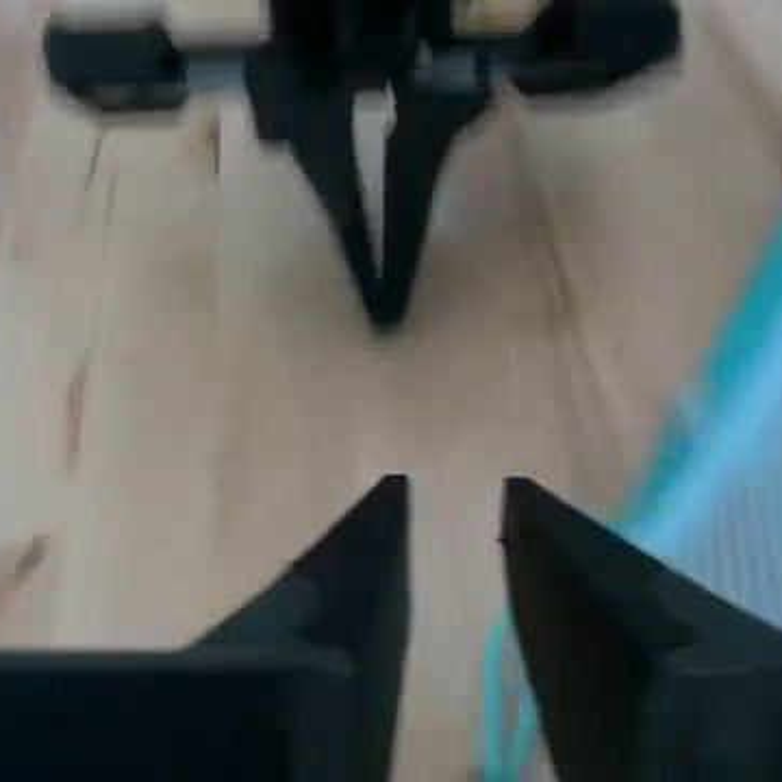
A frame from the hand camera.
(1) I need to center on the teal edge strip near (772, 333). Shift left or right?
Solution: right
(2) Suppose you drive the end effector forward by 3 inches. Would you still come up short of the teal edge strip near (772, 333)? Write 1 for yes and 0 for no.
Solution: 1
